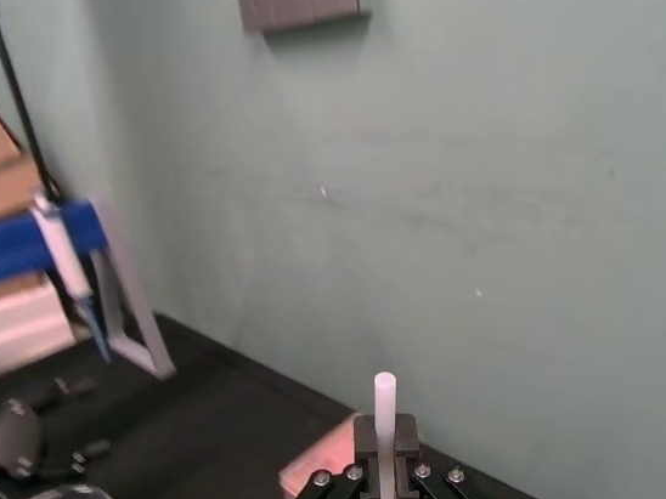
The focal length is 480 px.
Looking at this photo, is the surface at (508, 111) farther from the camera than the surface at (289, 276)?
No.

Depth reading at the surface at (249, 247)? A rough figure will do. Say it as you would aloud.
One hundred fifteen centimetres.

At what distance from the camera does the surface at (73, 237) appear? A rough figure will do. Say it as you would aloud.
Sixty-six centimetres.

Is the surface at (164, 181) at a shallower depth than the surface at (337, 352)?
No.

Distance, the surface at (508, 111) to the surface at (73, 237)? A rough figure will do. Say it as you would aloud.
Sixty-one centimetres.

